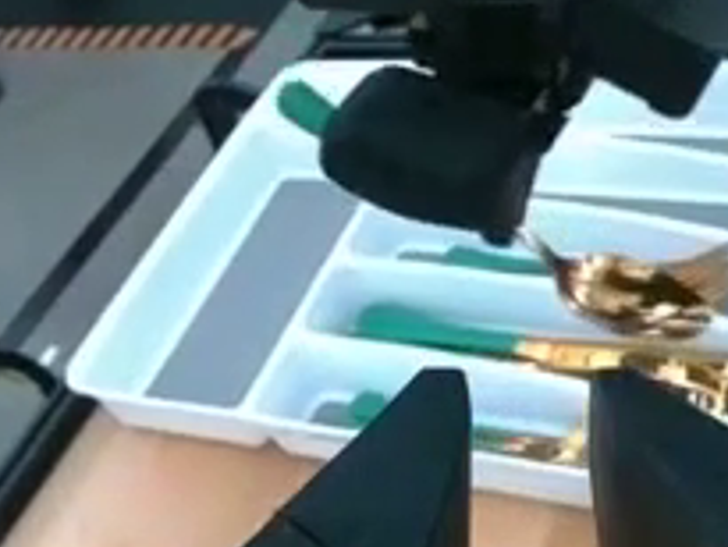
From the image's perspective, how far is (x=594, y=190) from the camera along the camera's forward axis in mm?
701

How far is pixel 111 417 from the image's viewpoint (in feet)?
2.289

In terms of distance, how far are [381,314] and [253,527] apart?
0.140 metres

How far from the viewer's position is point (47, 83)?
9.370ft

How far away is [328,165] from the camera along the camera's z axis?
1.240 ft

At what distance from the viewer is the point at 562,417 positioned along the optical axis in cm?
57.2

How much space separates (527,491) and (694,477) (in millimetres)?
475

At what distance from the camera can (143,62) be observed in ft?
9.194

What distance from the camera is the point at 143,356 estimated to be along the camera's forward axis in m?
0.702

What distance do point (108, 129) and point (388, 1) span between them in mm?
2384

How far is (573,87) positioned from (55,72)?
2652 millimetres

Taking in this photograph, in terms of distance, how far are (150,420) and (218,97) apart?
0.306m

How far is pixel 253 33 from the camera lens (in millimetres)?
2727

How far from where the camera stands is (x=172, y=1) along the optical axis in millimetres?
2975

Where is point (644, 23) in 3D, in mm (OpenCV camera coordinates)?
(94, -84, 381)

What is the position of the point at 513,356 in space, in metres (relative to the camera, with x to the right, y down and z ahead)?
(0.081, 0.044, 0.619)

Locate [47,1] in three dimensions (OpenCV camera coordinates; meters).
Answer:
(-0.867, -0.751, 3.192)
